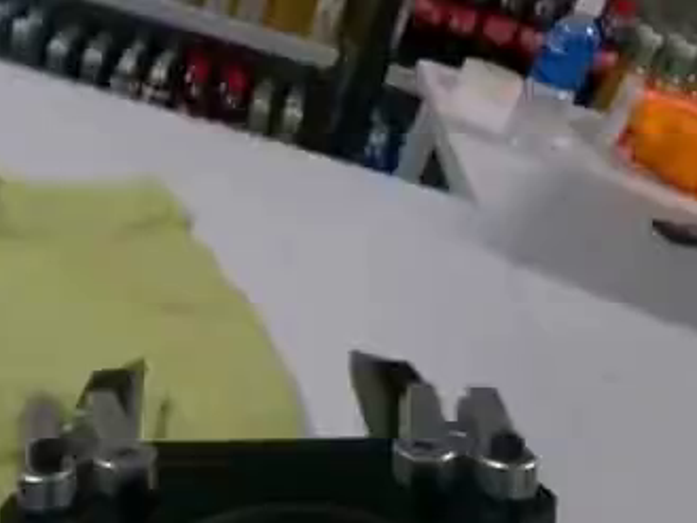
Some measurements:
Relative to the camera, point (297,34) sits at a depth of 135.6 cm.
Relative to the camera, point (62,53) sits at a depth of 133.3 cm.
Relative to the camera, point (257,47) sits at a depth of 134.8 cm.
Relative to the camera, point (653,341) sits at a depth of 62.0 cm.
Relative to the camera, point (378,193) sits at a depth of 69.1 cm.
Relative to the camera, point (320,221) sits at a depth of 60.0 cm.
